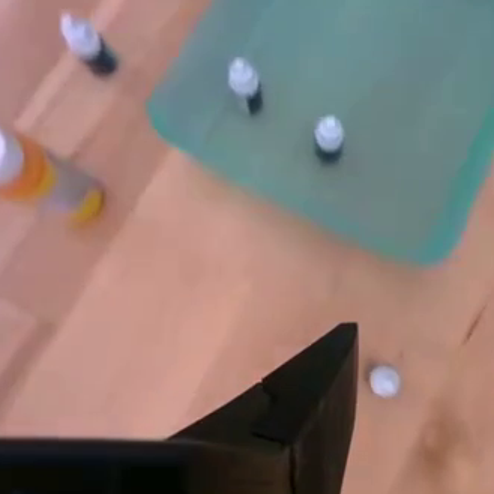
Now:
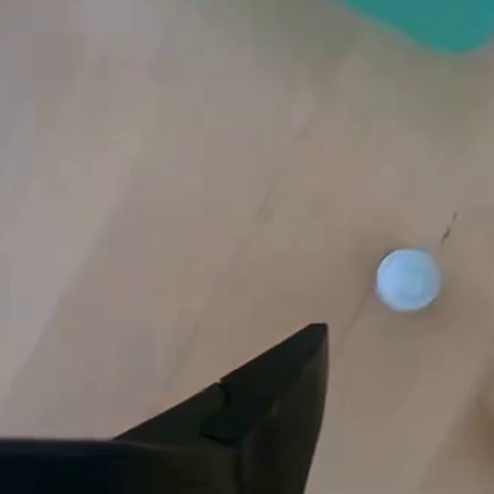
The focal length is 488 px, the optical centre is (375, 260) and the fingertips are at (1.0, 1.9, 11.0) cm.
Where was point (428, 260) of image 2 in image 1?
[394, 370]
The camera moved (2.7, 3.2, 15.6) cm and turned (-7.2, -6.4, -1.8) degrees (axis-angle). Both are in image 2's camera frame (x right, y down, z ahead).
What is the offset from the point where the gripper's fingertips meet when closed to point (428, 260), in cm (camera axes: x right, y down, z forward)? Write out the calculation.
Same point in image 1: (394, 370)
Lens distortion: small
With the camera's turn undone = (394, 370) rotated by (7.2, 6.4, 1.8) degrees = (446, 309)
Shift in y = 309 - 260 = 49 px
Pixels from centre = 309 - 260 = 49 px
Depth = (focal length * move down - pixels from centre * move ahead) / shift = (488 * 3.2 - 49 * 15.6) / 49 = (1561.6 - 764.4) / 49 = 797.2 / 49 = 16.3 cm
Right of the camera = (x - centre x) * depth / focal length = (428 - 375) * 16.3 / 488 = 1.8 cm
Down from the camera = (y - centre y) * depth / focal length = (260 - 260) * 16.3 / 488 = 0.0 cm
From the fingertips = (right, down, depth) - fingertips = (1.8, 0.0, 16.3) - (1.0, 1.9, 11.0) = (0.8, -1.9, 5.3) cm
Between the fingers? no
